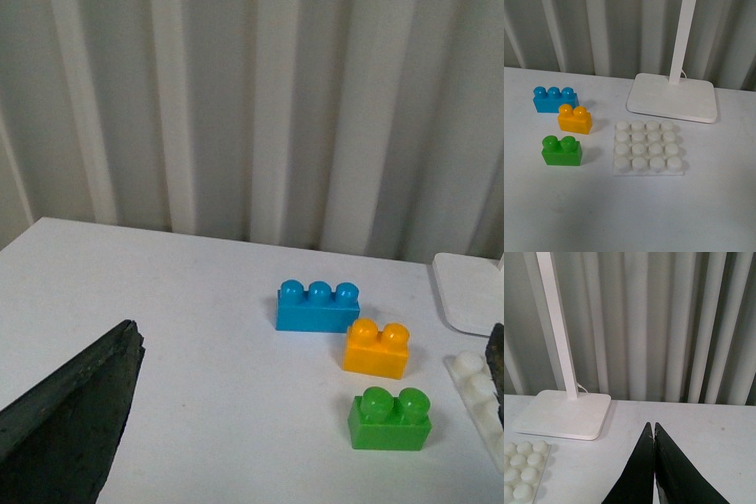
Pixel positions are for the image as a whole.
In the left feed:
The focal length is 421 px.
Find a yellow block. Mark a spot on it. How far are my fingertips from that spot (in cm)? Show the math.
Where the fingertips would meet: at (312, 334), depth ≈ 10.2 cm
Yellow block: at (376, 348), depth ≈ 43.9 cm
Forward = object depth - fingertip depth = 43.9 - 10.2 = 33.7 cm
Right of the fingertips ≈ 10.1 cm
Down from the fingertips ≈ 7.6 cm
Distance = √(forward² + right² + down²) = √(33.7² + 10.1² + 7.6²) = 36.0 cm
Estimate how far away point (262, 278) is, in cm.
60.1
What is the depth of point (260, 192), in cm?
69.4
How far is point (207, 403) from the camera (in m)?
0.42
